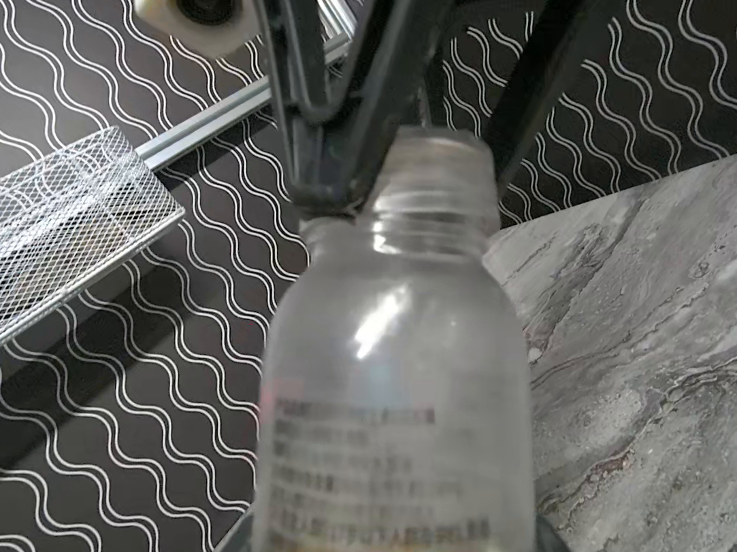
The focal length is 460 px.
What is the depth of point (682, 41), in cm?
51.6
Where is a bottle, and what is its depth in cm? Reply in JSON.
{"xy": [392, 536], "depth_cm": 6.3}
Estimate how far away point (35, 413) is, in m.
0.503
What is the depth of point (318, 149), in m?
0.077
